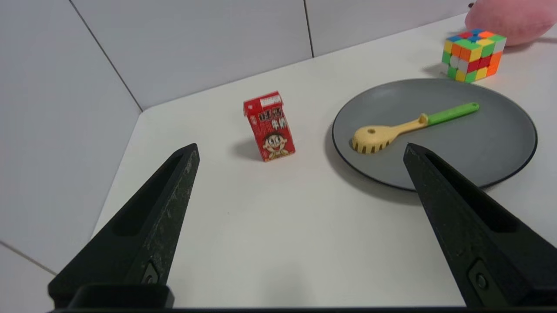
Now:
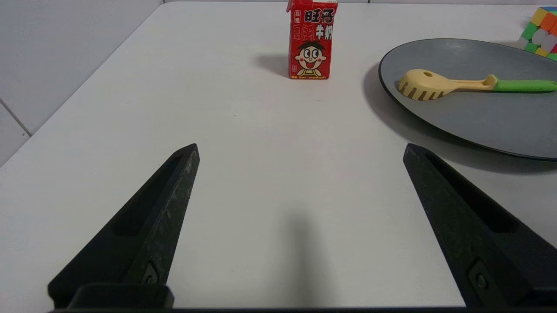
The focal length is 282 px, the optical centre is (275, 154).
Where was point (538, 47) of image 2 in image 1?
[457, 69]
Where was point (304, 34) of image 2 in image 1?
[264, 129]
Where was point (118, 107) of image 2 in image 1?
hidden
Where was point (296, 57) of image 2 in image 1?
[264, 146]
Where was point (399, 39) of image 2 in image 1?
[345, 91]
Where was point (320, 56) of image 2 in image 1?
[282, 140]
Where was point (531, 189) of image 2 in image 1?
hidden
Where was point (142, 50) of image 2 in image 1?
[137, 168]
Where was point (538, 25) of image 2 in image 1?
[450, 53]
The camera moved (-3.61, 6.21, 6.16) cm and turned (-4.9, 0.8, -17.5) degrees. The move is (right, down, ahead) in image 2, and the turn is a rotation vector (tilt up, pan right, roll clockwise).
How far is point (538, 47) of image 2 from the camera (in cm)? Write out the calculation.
In image 1: (457, 69)
Lens distortion: small
Corrected for the turn = (457, 69) rotated by (4.9, -0.8, 17.5) degrees = (476, 103)
Disparity in x = 476 − 538 = -62 px
Pixels from centre = 476 − 275 = 201 px
Depth = (focal length × move right − pixels from centre × move ahead) ÷ disparity = (282 × (-3.61) − 201 × 6.16) ÷ (-62) = (-1018.02 − 1238.16) ÷ (-62) = -2256.18 ÷ (-62) = 36.4 cm
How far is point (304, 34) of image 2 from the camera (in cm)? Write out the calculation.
In image 1: (264, 129)
Lens distortion: small
Corrected for the turn = (264, 129) rotated by (4.9, -0.8, 17.5) degrees = (272, 102)
Disparity in y = 102 − 34 = 68 px
Pixels from centre = 102 − 154 = -52 px
Depth = (focal length × move down − pixels from centre × move ahead) ÷ disparity = (282 × 6.21 − (-52) × 6.16) ÷ 68 = (1751.22 − (-320.32)) ÷ 68 = 2071.54 ÷ 68 = 30.5 cm
